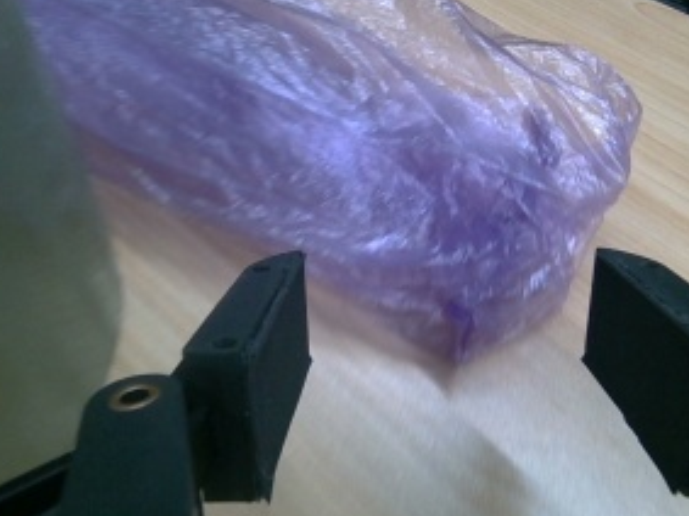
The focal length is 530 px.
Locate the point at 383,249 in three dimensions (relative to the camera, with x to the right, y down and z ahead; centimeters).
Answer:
(1.1, -0.2, 14.2)

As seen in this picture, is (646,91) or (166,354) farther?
(646,91)

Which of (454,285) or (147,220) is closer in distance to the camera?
(454,285)

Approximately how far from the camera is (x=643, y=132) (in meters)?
0.20

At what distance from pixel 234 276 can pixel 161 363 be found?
3.1 cm

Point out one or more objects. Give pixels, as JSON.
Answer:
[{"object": "bag", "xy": [349, 174]}]

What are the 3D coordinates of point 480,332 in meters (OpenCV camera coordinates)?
(0.035, 0.019, 0.134)

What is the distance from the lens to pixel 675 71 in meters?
0.23

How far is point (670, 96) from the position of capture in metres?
0.21

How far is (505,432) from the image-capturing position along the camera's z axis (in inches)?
5.07

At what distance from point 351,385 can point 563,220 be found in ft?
0.23

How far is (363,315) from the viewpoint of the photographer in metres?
0.15

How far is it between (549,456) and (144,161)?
0.14 m

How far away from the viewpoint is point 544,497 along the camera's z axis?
0.12m

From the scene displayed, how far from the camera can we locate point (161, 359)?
14.4 centimetres

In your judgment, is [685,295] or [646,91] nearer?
[685,295]

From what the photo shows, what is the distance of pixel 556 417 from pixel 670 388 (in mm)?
62

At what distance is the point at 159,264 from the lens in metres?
0.16
